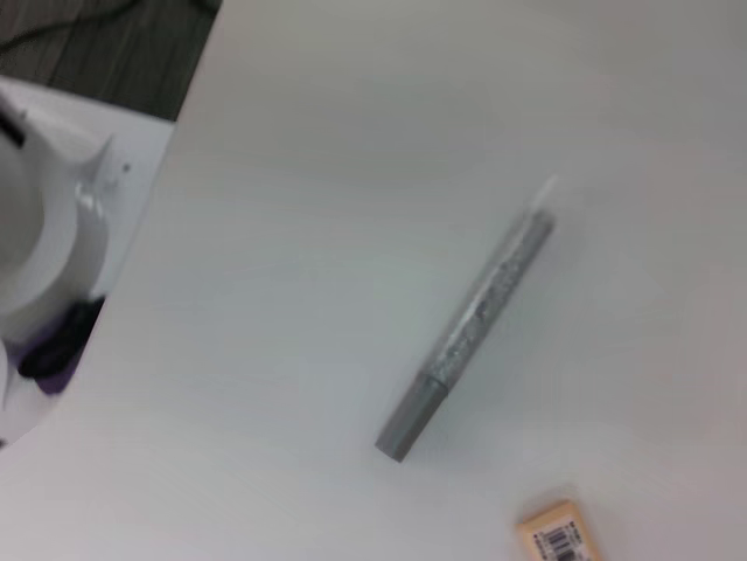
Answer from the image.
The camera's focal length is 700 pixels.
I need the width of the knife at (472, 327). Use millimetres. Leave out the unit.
13
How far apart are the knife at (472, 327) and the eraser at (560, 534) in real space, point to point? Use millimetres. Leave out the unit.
81
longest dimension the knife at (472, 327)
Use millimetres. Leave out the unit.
119
